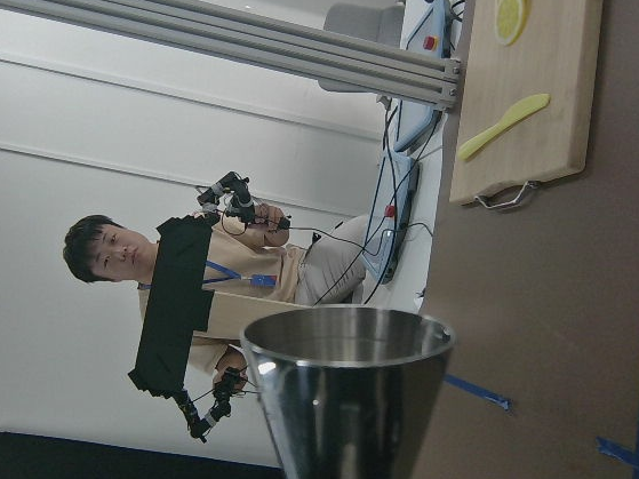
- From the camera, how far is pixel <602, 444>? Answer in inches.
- Approximately 15.0 in
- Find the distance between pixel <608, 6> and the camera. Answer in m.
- Approximately 0.462 m
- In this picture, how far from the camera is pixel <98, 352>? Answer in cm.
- Approximately 242.6 cm
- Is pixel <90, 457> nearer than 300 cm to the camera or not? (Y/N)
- Y
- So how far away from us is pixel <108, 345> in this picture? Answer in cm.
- Approximately 243.7 cm
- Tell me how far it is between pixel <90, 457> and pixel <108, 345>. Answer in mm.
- Approximately 485 mm
